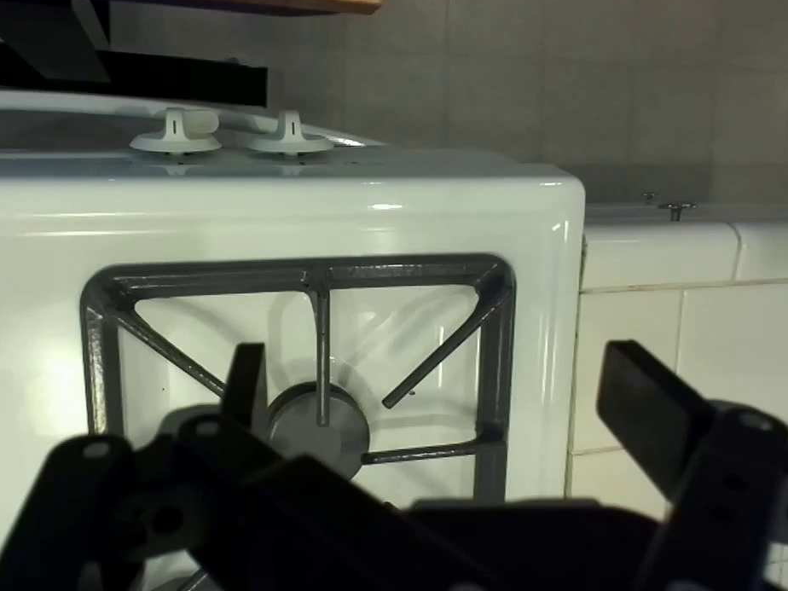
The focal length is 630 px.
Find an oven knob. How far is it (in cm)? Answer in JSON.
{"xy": [288, 141], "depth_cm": 39.4}
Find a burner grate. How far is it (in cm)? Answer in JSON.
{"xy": [125, 285], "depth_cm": 33.0}
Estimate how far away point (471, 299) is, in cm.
40.1
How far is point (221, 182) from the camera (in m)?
0.34
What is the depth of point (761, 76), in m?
1.38
